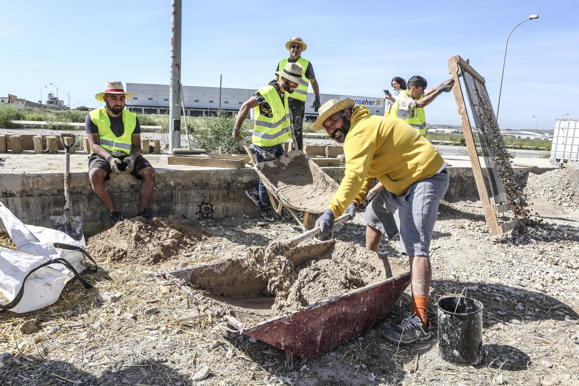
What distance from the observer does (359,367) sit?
253 cm

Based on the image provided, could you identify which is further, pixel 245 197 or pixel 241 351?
pixel 245 197

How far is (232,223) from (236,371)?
306cm

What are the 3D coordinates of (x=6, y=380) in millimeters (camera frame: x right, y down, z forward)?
(-1654, 1094, 2289)

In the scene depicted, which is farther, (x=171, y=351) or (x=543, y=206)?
(x=543, y=206)

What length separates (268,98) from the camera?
4824 millimetres

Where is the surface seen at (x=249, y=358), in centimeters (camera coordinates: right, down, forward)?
(-26, 109, 258)

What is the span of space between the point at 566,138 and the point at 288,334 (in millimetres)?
11268

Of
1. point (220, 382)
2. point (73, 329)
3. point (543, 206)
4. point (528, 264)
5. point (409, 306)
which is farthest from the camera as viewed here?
point (543, 206)

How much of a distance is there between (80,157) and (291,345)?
5.80 metres

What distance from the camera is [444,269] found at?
4168 millimetres

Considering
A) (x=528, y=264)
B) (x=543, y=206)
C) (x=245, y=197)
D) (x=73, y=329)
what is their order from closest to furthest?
(x=73, y=329), (x=528, y=264), (x=245, y=197), (x=543, y=206)

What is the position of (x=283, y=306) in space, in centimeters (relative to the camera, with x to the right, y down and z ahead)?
(-4, 81, 278)

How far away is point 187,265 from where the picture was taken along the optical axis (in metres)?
3.94

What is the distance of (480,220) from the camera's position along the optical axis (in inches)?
236

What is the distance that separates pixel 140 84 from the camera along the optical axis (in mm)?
45812

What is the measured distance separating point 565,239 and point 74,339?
5.75 metres

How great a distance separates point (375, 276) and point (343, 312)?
70cm

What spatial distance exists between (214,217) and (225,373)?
3.24 m

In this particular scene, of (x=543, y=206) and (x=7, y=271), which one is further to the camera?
(x=543, y=206)

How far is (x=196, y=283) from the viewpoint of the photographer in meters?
2.77

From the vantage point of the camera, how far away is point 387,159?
2879 mm

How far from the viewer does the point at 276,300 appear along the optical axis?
2.88 m
